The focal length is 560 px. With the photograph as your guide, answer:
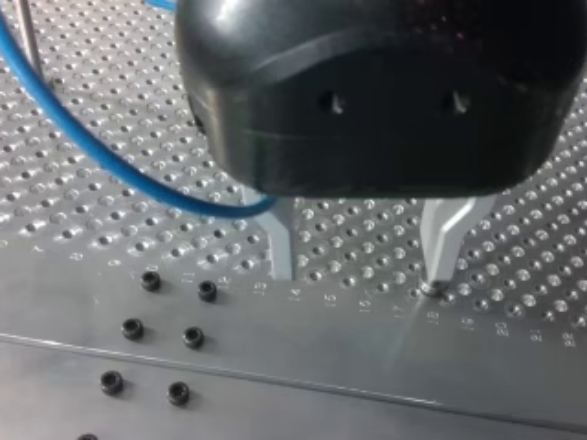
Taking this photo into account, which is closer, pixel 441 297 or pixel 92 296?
pixel 92 296

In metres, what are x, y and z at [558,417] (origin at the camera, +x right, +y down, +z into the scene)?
(0.136, 0.101, 0.280)

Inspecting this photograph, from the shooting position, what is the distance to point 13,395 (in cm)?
25.4

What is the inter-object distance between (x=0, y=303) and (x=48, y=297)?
2.2 centimetres

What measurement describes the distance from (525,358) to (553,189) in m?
0.162

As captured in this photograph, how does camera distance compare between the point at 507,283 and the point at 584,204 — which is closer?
the point at 507,283

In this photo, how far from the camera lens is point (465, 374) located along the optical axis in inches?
11.45

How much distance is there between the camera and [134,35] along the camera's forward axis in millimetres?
478

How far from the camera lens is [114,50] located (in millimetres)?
458

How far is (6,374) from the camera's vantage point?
260 mm

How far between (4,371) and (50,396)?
2.6 cm

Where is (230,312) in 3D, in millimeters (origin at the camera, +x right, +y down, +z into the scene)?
(-34, 50, 299)

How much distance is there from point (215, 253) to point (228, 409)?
9.6cm

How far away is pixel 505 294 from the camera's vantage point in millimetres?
335

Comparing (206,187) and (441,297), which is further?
(206,187)

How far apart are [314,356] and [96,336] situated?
10.9 cm

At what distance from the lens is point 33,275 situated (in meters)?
0.299

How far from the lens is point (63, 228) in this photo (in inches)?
12.77

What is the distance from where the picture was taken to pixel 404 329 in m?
0.306

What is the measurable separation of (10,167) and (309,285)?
19.7 centimetres

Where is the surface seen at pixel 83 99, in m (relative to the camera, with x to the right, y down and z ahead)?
(-0.149, -0.086, 0.408)

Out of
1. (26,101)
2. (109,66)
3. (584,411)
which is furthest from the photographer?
(109,66)

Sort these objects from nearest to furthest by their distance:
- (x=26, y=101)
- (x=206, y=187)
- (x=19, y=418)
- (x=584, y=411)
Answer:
(x=19, y=418) < (x=584, y=411) < (x=206, y=187) < (x=26, y=101)
